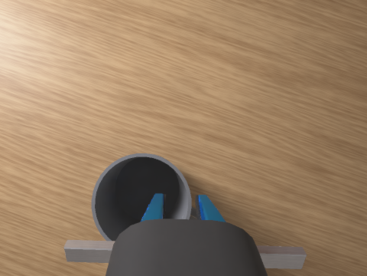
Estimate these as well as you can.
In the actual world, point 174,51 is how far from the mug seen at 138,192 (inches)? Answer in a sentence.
The 3D distance between point 174,51 and the mug seen at 138,192 comes to 7.5 inches.
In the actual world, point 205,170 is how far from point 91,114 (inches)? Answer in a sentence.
The 3D distance between point 205,170 and point 91,114 comes to 6.5 inches.
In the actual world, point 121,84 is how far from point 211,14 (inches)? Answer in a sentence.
The 3D distance between point 121,84 and point 211,14 comes to 6.0 inches.
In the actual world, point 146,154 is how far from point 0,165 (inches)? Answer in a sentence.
The 3D distance between point 146,154 and point 0,165 comes to 8.6 inches.
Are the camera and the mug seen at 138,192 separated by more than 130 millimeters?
Yes
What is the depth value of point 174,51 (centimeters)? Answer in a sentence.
From the viewpoint of this photo, point 174,51 is 33.5 centimeters away.
